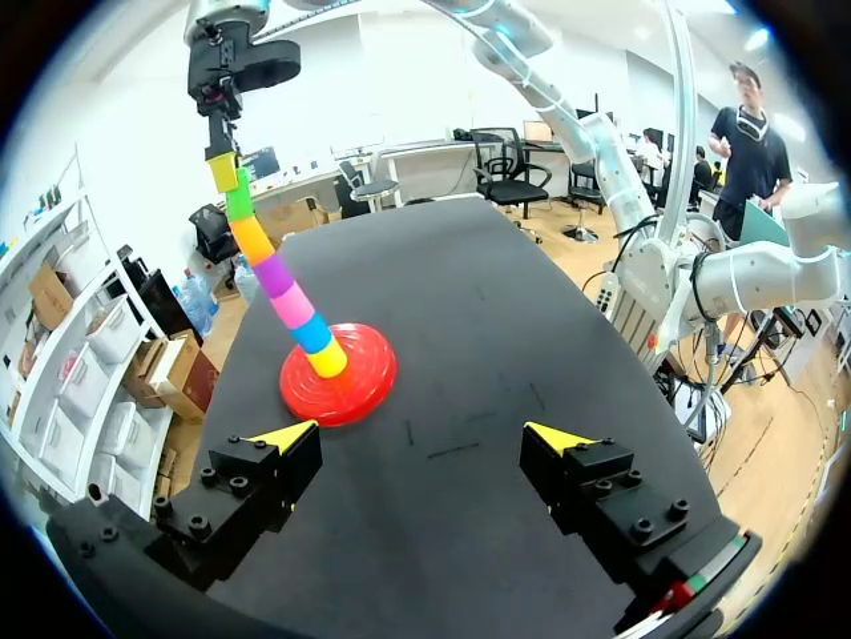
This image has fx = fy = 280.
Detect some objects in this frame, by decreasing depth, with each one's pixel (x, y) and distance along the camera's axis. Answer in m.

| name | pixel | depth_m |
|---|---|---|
| computer monitor | [533, 131] | 2.275 |
| black office chair | [501, 169] | 2.181 |
| cardboard box | [303, 214] | 2.017 |
| gray chair | [374, 192] | 1.555 |
| multicolored striped pole | [337, 376] | 0.357 |
| red round base | [368, 376] | 0.353 |

